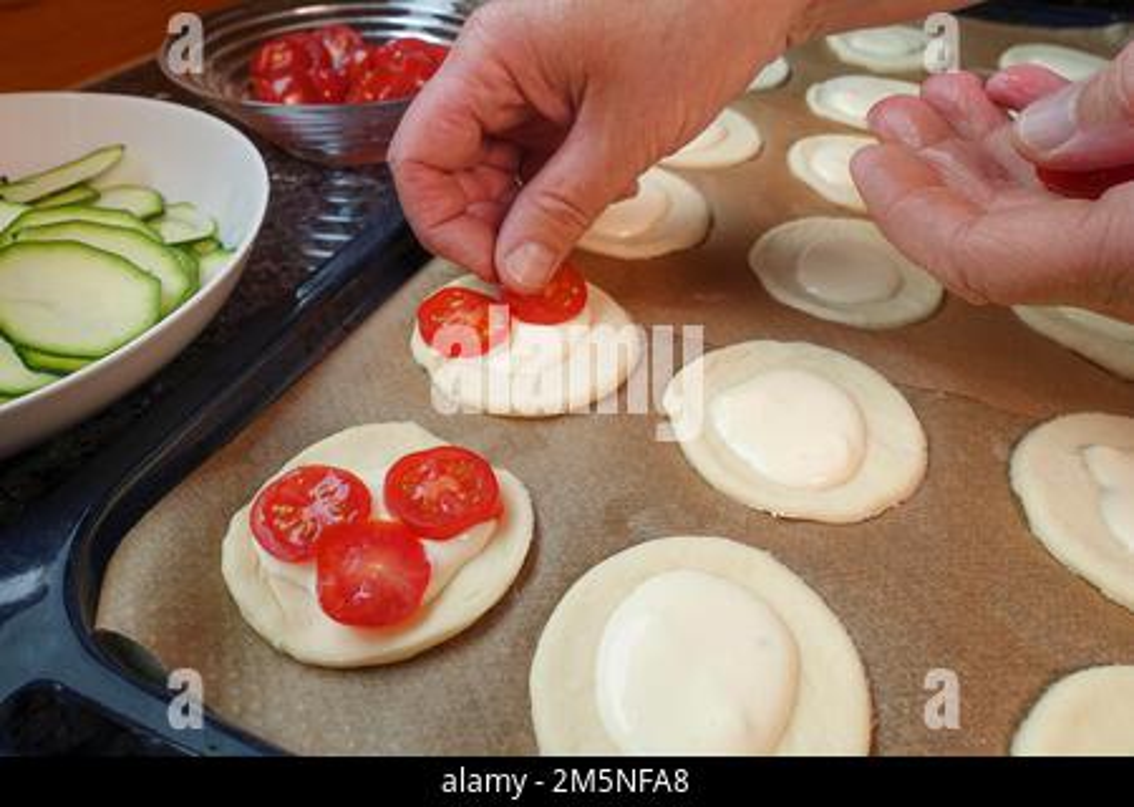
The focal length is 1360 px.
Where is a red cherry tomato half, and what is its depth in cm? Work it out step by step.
Location: (306, 510)
Endpoints: (255, 535), (364, 482)
Apparent size = sqrt((364 - 255)^2 + (535 - 482)^2) = 121 px
Real size ≈ 3.0 cm
Depth = focal length * real size / apparent size = 1360 * 3.0 / 121 = 33.7 cm
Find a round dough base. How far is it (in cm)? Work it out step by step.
Location: (729, 561)
Endpoints: (540, 641), (860, 661)
Apparent size = sqrt((860 - 540)^2 + (661 - 641)^2) = 321 px
Real size ≈ 7.7 cm
Depth = focal length * real size / apparent size = 1360 * 7.7 / 321 = 32.6 cm
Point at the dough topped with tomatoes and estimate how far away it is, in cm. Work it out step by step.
Location: (376, 545)
Endpoints: (228, 586), (530, 503)
Apparent size = sqrt((530 - 228)^2 + (586 - 503)^2) = 313 px
Real size ≈ 7.8 cm
Depth = focal length * real size / apparent size = 1360 * 7.8 / 313 = 33.9 cm
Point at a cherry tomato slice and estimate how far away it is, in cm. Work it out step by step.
Location: (442, 493)
Endpoints: (384, 490), (497, 493)
Apparent size = sqrt((497 - 384)^2 + (493 - 490)^2) = 113 px
Real size ≈ 2.9 cm
Depth = focal length * real size / apparent size = 1360 * 2.9 / 113 = 34.9 cm
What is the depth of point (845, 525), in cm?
36.0
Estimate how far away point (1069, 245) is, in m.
0.343
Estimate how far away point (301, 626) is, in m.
0.327
